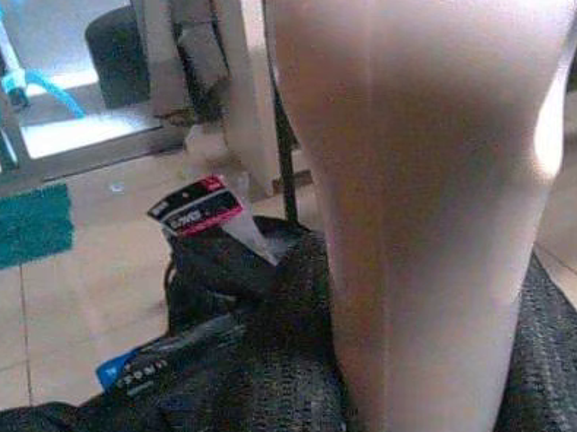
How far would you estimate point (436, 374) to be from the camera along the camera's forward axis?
57mm

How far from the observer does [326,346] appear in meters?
0.06

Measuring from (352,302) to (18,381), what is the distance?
1148 millimetres

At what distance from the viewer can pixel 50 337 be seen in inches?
45.07

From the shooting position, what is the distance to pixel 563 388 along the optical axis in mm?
56

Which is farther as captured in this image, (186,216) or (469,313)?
(186,216)

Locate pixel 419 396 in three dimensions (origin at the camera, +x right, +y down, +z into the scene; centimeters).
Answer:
(1.3, 1.8, 5.9)

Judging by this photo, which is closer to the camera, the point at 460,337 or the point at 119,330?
the point at 460,337

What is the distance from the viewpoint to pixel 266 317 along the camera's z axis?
68 mm

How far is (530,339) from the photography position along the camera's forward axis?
0.06 m

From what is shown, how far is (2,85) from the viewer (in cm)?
151.5

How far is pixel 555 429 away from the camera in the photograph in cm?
5.4

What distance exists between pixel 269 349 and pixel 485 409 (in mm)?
24

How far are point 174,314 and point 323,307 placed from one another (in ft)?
2.73

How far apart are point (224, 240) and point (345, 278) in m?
0.84

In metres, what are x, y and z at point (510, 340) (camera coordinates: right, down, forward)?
(0.023, 0.013, 0.060)

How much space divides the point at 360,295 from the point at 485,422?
0.069 ft

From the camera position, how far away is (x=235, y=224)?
0.90 m

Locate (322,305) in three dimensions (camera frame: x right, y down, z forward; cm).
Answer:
(0.4, 1.0, 6.6)

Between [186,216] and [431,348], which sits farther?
[186,216]

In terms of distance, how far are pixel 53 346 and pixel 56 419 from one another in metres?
0.53
